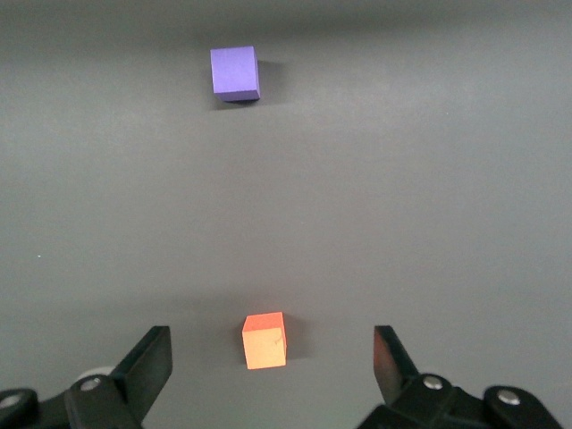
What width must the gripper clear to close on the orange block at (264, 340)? 6.5 centimeters
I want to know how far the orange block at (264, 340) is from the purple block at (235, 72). 39.4 centimeters
